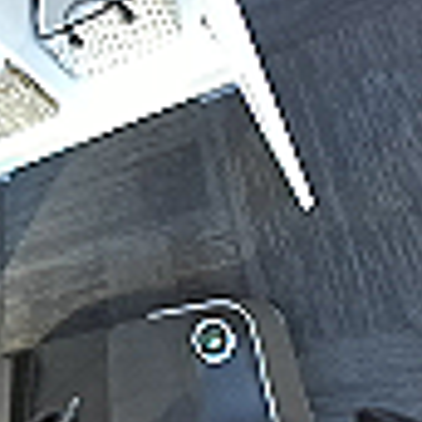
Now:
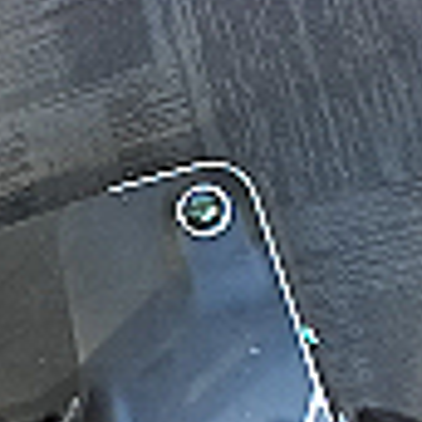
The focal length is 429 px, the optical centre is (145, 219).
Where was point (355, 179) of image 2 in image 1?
[381, 320]
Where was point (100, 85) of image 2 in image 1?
[165, 223]
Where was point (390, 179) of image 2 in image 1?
[414, 323]
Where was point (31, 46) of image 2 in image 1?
[116, 189]
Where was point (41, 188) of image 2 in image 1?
[112, 304]
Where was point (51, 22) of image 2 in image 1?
[132, 171]
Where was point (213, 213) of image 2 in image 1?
[217, 343]
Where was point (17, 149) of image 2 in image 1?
[97, 269]
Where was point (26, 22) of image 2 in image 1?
[113, 171]
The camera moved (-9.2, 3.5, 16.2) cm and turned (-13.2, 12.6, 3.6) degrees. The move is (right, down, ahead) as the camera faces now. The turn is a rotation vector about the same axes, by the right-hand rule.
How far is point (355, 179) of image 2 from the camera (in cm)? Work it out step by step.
Match in image 1: (381, 320)
Lens distortion: small
Corrected for the turn = (381, 320) rotated by (13.2, -12.6, -3.6) degrees = (268, 204)
Disparity in x = 268 − 355 = -87 px
Pixels from centre = 268 − 145 = 123 px
Depth = (focal length × move right − pixels from centre × move ahead) / disparity = (429 × (-9.2) − 123 × 16.2) / (-87) = (-3946.8 − 1992.6) / (-87) = -5939.4 / (-87) = 68.3 cm
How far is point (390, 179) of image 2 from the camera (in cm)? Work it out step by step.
Match in image 1: (414, 323)
Lens distortion: small
Corrected for the turn = (414, 323) rotated by (13.2, -12.6, -3.6) degrees = (295, 205)
Disparity in x = 295 − 390 = -95 px
Pixels from centre = 295 − 145 = 150 px
Depth = (focal length × move right − pixels from centre × move ahead) / disparity = (429 × (-9.2) − 150 × 16.2) / (-95) = (-3946.8 − 2430) / (-95) = -6376.8 / (-95) = 67.1 cm
